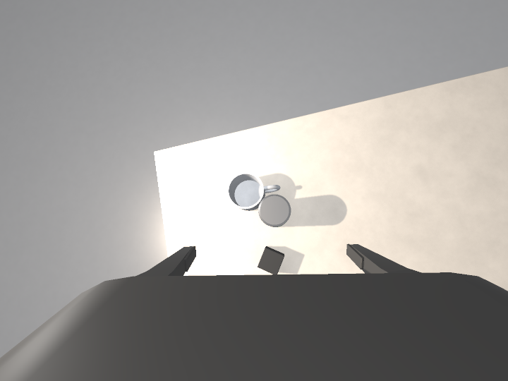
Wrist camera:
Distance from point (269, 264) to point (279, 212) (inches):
5.3 inches
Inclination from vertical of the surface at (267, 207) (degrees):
90 degrees
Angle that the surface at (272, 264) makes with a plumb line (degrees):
90 degrees
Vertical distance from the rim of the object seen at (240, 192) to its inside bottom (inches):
2.6 inches
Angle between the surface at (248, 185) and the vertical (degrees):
90 degrees
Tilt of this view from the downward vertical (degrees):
11 degrees
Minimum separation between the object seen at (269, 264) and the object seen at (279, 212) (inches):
1.9 inches
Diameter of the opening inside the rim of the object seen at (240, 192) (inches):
3.0 inches
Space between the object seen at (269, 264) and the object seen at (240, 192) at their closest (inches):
3.6 inches
